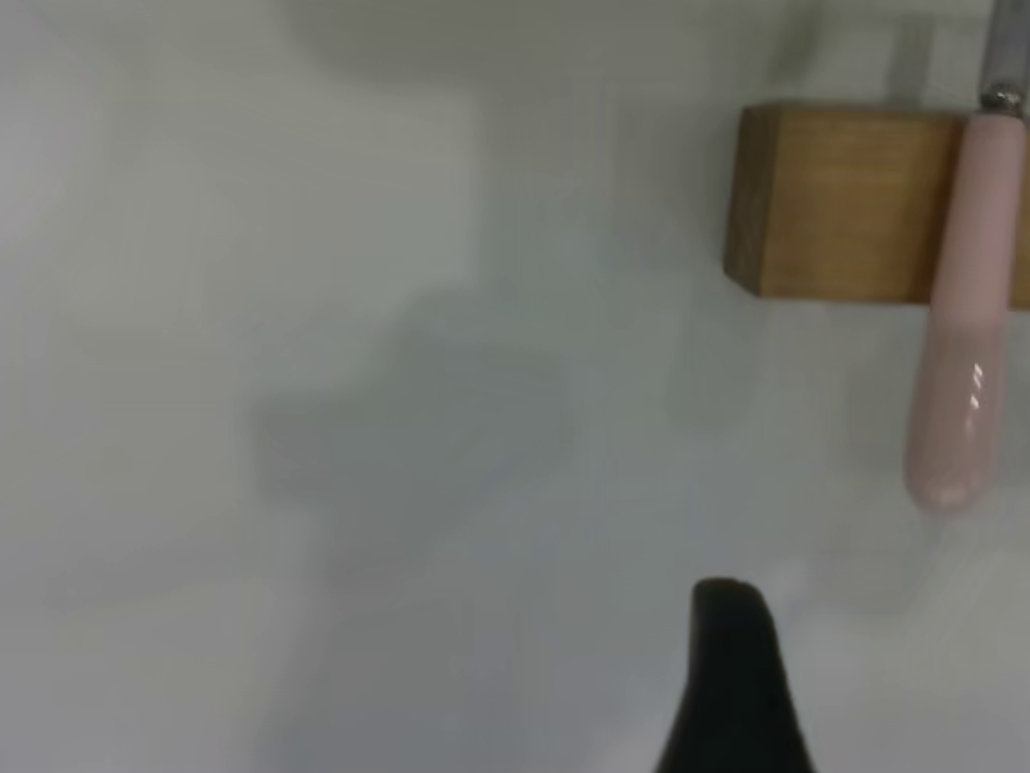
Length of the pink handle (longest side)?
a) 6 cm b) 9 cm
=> a)
